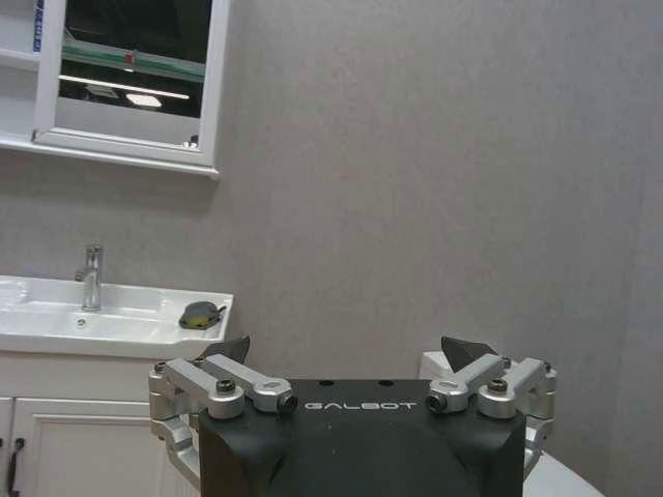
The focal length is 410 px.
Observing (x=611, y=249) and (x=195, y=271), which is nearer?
(x=195, y=271)

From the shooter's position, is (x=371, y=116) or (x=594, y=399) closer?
(x=371, y=116)

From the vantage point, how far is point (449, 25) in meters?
1.412

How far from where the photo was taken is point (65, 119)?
1129 millimetres

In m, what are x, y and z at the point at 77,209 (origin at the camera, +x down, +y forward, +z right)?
(-0.128, 1.228, -0.760)

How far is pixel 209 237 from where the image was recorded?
1.307 m

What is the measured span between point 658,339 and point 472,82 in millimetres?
1190

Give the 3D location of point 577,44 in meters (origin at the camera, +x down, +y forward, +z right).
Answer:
(-0.784, 1.511, 0.947)

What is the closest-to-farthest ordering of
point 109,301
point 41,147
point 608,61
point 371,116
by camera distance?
point 41,147 → point 109,301 → point 371,116 → point 608,61

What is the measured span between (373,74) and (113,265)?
3.464ft

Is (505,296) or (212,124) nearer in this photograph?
(212,124)

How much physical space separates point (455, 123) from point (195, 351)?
1.158 meters

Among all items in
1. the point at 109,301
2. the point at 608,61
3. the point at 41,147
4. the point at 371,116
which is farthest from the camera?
the point at 608,61

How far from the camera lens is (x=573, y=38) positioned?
59.31 inches

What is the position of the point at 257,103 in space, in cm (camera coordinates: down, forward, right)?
(-48.2, 131.0, -22.3)

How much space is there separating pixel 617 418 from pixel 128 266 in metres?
1.929

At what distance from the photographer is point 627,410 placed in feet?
5.208

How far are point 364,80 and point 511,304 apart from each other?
97.7 cm

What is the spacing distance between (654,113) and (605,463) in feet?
4.636

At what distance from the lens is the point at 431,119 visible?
4.667 feet

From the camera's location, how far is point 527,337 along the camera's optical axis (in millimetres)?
1533

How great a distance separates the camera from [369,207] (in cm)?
139.9

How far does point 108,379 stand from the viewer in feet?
2.716
